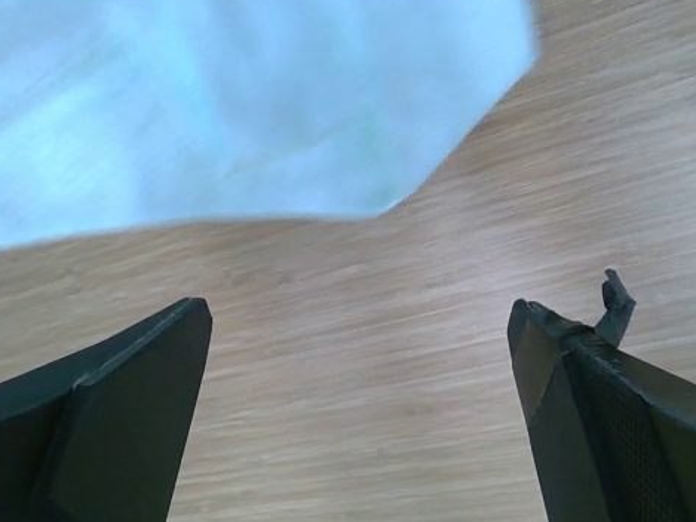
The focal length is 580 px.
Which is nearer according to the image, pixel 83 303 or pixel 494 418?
pixel 494 418

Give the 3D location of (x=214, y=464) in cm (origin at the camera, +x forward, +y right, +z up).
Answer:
(37.6, -8.5, -13.0)

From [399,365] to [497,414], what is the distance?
2.27 inches

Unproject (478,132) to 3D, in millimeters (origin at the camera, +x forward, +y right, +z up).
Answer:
(267, 61, 60)

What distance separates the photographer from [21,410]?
0.08 meters

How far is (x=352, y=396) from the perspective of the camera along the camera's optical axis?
33.1 cm

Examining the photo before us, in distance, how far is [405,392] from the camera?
1.050 feet

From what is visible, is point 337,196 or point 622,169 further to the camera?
point 337,196

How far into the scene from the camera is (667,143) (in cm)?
24.5

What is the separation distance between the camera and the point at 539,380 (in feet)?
0.42

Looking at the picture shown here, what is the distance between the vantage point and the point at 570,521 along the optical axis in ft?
0.35

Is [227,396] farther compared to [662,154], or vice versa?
[227,396]

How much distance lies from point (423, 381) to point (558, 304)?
83 mm

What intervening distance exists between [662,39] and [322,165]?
16.1 cm

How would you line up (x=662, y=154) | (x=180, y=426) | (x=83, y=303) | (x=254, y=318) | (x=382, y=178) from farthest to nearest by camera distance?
(x=83, y=303) > (x=254, y=318) > (x=382, y=178) > (x=662, y=154) > (x=180, y=426)

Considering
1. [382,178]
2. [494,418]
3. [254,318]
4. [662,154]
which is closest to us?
[662,154]

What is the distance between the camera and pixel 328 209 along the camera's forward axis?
0.30 m

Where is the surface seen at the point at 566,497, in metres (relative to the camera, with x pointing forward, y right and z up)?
(0.111, 0.042, -0.045)

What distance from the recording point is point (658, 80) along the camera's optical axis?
0.24 metres

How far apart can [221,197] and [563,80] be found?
0.18m

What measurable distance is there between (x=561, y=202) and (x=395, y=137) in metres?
0.08

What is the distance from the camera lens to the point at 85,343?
1.233 feet

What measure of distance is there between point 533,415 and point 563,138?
163 mm
